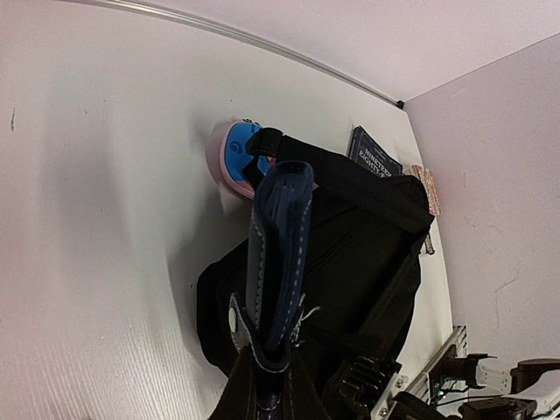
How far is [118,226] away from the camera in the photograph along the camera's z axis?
0.881 feet

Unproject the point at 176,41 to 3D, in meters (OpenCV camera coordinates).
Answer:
(-0.137, -0.232, 0.367)

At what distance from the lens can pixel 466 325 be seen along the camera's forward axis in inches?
29.00

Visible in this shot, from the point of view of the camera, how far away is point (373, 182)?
1.140 ft

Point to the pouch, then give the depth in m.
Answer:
(278,254), 0.085 m

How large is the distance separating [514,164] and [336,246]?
0.68m

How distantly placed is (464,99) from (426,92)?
0.433 feet

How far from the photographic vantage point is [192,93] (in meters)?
0.36

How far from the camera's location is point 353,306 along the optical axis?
364 mm

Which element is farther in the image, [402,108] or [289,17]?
[402,108]

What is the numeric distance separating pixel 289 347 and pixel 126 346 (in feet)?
0.77

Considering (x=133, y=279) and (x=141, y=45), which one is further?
(x=141, y=45)

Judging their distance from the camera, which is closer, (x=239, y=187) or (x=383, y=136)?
(x=239, y=187)

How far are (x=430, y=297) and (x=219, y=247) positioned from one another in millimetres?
598

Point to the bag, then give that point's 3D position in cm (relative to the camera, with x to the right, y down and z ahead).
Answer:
(367,262), at (13.0, 7.9, 38.7)

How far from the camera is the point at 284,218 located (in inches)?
3.37

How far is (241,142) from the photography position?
0.34 m

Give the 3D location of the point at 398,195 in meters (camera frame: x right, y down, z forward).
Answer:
(0.172, -0.012, 0.383)

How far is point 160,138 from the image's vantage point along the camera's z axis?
32.0 centimetres
